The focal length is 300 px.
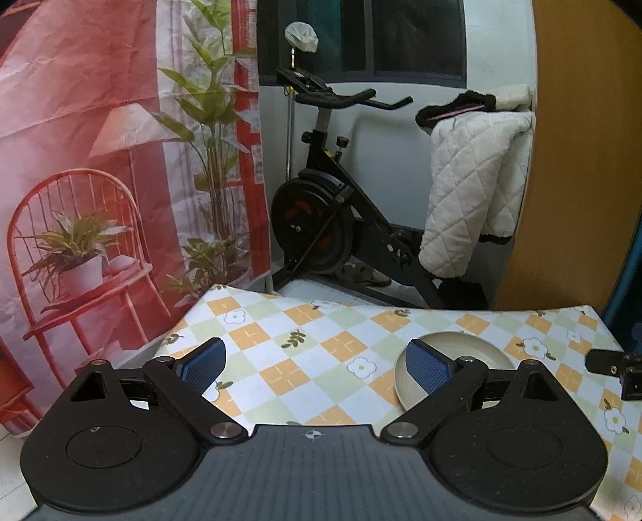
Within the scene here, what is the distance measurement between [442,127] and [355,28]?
3.040 ft

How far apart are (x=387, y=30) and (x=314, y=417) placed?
5.255 feet

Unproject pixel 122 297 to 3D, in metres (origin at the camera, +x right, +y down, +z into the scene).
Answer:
(-0.567, 0.079, 0.759)

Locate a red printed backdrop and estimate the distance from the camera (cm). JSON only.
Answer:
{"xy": [80, 160], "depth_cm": 54.0}

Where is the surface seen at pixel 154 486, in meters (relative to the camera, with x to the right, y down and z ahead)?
(-0.030, 0.040, 0.039)

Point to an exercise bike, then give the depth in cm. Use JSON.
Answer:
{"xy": [321, 225], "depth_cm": 130.4}

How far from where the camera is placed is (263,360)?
44.4cm

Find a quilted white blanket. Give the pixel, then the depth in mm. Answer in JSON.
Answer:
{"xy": [469, 192], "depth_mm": 717}

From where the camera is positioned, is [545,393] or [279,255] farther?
[279,255]

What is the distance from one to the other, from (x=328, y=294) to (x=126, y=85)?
1206mm

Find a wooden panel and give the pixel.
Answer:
[582, 160]

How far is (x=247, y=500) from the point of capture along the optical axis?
40mm

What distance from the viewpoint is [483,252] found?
1204 mm

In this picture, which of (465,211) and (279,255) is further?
(279,255)

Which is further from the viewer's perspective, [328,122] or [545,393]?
[328,122]

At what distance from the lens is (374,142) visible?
131.4 cm

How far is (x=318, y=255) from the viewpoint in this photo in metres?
1.42

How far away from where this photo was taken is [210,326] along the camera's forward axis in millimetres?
512

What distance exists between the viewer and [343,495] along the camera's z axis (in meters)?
0.04

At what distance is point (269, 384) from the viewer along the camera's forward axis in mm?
404

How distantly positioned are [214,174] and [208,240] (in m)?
0.22

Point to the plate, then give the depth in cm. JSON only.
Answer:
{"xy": [473, 345], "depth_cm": 42.3}
